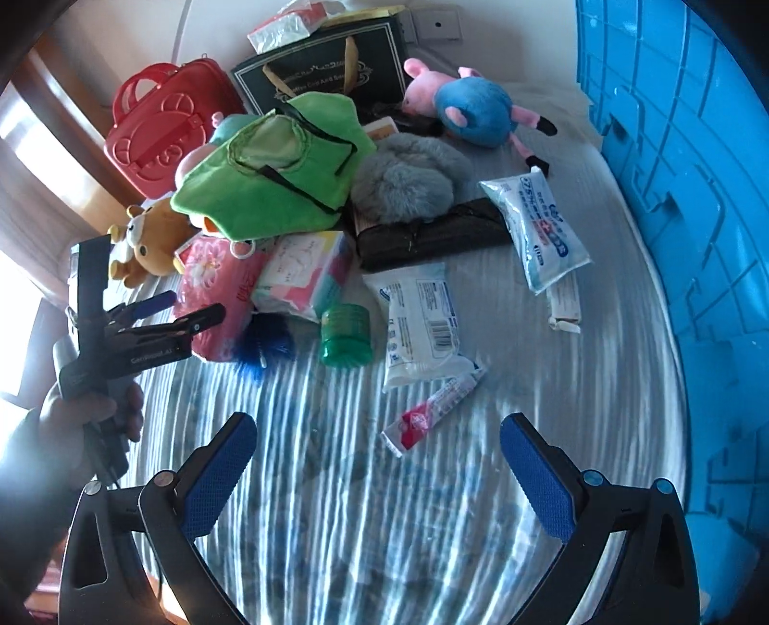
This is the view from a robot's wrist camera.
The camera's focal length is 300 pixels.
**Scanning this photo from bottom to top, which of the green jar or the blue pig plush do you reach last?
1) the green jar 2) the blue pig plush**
2

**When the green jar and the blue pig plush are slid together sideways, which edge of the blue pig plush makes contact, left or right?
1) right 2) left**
2

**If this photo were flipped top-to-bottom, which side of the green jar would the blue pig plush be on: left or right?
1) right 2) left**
1

